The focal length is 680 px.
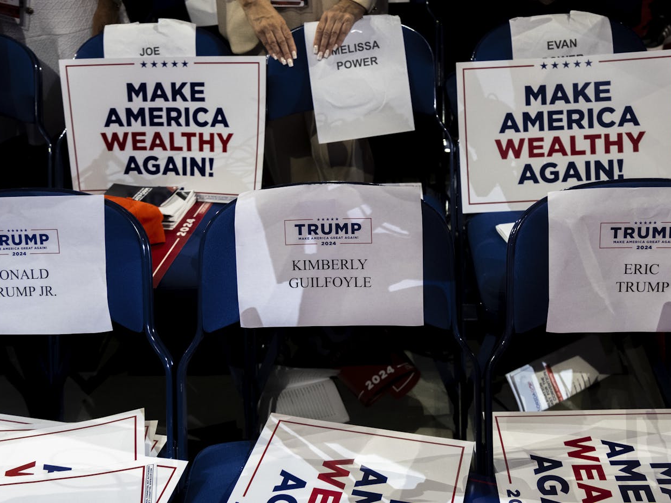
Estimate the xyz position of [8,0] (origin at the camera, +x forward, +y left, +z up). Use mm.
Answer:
(2426, 1175, 903)

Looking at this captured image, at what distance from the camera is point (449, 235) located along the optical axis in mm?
1436

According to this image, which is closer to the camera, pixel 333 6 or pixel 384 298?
pixel 384 298

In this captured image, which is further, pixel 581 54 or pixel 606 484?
pixel 581 54

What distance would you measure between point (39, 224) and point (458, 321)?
100 centimetres

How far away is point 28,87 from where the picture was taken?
2252mm

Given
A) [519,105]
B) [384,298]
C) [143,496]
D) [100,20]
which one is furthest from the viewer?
[100,20]

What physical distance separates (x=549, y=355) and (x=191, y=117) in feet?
4.60

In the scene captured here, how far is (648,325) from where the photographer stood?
4.73 feet

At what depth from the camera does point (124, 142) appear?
2164 millimetres

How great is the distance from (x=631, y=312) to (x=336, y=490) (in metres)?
0.71

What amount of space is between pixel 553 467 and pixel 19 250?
1197 millimetres

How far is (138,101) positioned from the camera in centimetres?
215

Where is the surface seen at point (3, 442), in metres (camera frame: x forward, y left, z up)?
(1.38, 0.68, -0.39)

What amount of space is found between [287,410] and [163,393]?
0.48m

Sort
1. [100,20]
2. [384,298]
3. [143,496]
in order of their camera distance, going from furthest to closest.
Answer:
[100,20] > [384,298] > [143,496]

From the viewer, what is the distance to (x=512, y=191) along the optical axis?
2072mm

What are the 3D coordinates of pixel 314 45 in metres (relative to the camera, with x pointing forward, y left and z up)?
(2.15, 0.07, 0.65)

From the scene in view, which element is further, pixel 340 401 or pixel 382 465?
pixel 340 401

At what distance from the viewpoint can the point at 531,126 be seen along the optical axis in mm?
2081

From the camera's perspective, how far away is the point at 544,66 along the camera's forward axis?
2086 mm

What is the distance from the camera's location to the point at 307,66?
218cm

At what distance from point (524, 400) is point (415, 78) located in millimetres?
1079
